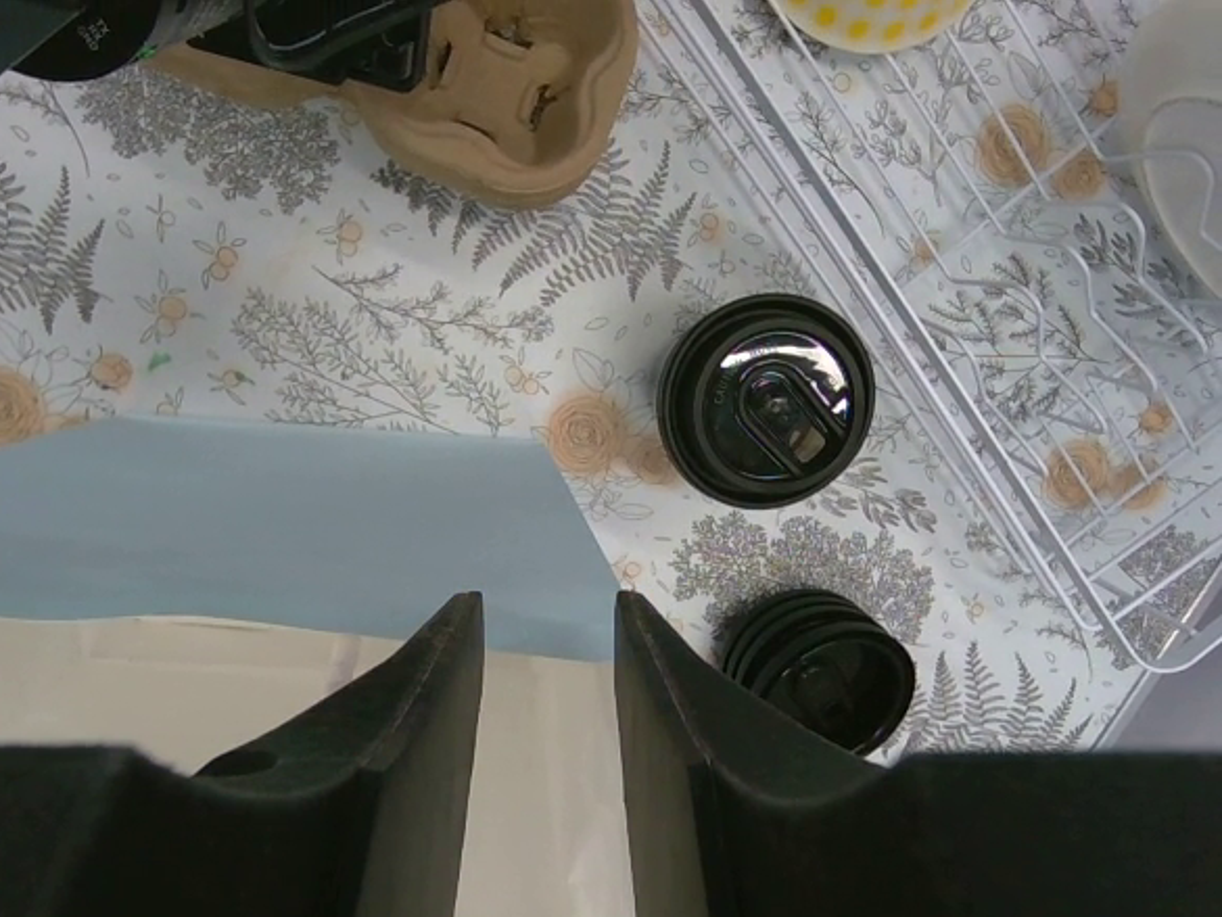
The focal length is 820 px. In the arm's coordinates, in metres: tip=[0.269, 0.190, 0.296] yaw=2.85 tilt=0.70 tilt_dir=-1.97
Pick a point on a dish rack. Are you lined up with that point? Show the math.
Dish rack: at (955, 172)
Spot straight below the gripper: (509, 449)
Gap right in the picture ≈ 0.233 m
Gap up in the picture ≈ 0.140 m
Picture right, in the arm's axes = (cos(yaw), sin(yaw)) = (cos(2.85), sin(2.85)) = (-0.958, 0.287)
Picture up, in the arm's axes = (-sin(yaw), cos(yaw)) = (-0.287, -0.958)
Move = gap right · picture right + gap up · picture up = 0.233 · (-0.958, 0.287) + 0.140 · (-0.287, -0.958) = (-0.263, -0.067) m
Goal = tip + move = (0.269, 0.190) + (-0.263, -0.067) = (0.006, 0.123) m
Length of the move = √((-0.263)² + (-0.067)²) = 0.271 m
Lined up (within 0.02 m)? 0.271 ≥ 0.02, so no
